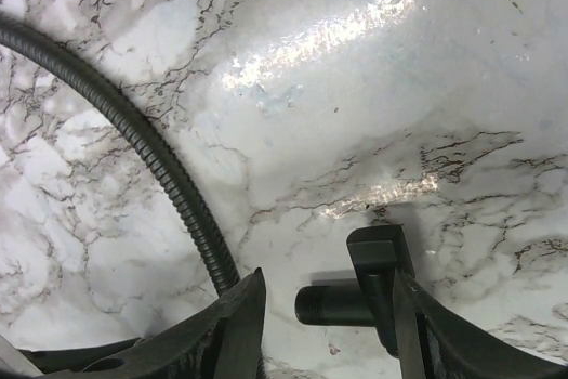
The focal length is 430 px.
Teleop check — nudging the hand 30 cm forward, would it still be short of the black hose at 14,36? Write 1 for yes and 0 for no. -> 0
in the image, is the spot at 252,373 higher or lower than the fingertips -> lower
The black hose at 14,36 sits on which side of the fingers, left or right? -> left
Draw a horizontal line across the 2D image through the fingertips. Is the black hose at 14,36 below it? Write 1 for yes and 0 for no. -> 0
